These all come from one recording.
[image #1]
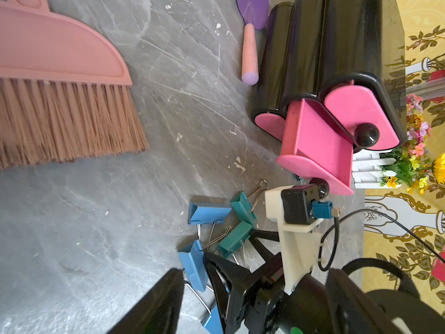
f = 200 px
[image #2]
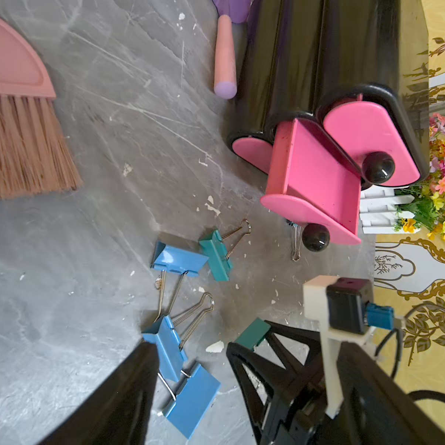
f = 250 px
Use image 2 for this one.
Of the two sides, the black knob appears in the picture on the right.
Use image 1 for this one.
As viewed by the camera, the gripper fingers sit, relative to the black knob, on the left.
